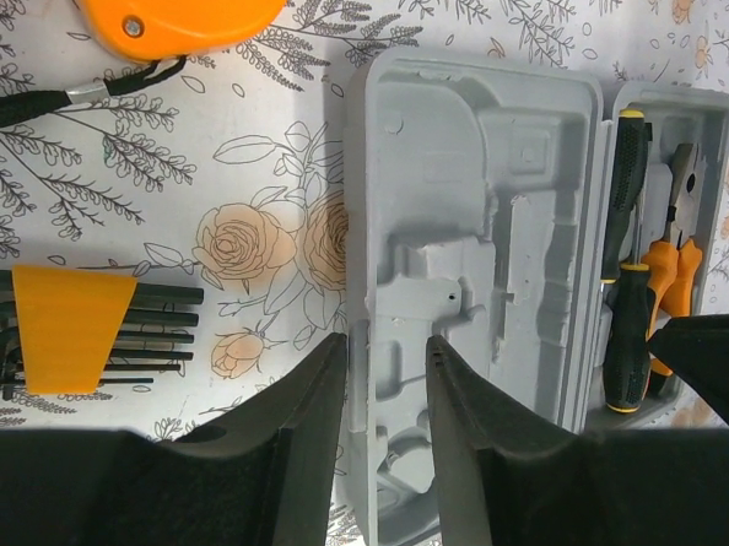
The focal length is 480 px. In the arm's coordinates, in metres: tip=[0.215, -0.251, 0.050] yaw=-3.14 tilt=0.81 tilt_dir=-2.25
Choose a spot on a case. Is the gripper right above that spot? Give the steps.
Case: pixel (479, 172)
Where the gripper would land: (324, 309)
Gap right in the picture ≈ 0.068 m
Gap up in the picture ≈ 0.050 m
Picture right, in the arm's axes = (cos(yaw), sin(yaw)) = (cos(-3.14), sin(-3.14)) = (-1.000, -0.002)
Picture up, in the arm's axes = (-sin(yaw), cos(yaw)) = (0.002, -1.000)
Move = gap right × picture right + gap up × picture up = 0.068 × (-1.000, -0.002) + 0.050 × (0.002, -1.000) = (-0.068, -0.050) m
Goal = tip + move = (0.215, -0.251) + (-0.068, -0.050) = (0.147, -0.301) m
Length of the move = √((-0.068)² + (-0.050)²) = 0.084 m
Lined up (within 0.02 m)? 0.084 ≥ 0.02, so no
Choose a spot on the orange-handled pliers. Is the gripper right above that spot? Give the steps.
Orange-handled pliers: pixel (675, 258)
Where the gripper would land: (324, 309)
Gap right in the picture ≈ 0.209 m
Gap up in the picture ≈ 0.001 m
Picture right, in the arm's axes = (cos(yaw), sin(yaw)) = (cos(-3.14), sin(-3.14)) = (-1.000, -0.002)
Picture up, in the arm's axes = (-sin(yaw), cos(yaw)) = (0.002, -1.000)
Move = gap right × picture right + gap up × picture up = 0.209 × (-1.000, -0.002) + 0.001 × (0.002, -1.000) = (-0.209, -0.001) m
Goal = tip + move = (0.215, -0.251) + (-0.209, -0.001) = (0.006, -0.252) m
Length of the move = √((-0.209)² + (-0.001)²) = 0.209 m
Lined up (within 0.02 m)? 0.209 ≥ 0.02, so no
